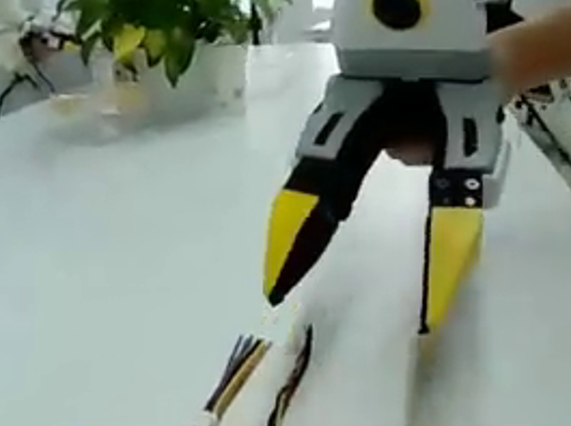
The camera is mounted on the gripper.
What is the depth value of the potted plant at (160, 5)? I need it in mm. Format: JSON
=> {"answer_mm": 614}
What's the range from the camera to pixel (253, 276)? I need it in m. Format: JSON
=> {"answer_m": 0.312}
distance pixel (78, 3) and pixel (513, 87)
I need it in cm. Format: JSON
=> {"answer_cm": 66.2}
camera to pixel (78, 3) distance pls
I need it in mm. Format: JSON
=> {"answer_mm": 633}
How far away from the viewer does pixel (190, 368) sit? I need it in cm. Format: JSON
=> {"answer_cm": 23.4}
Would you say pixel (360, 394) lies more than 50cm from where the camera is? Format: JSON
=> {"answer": false}
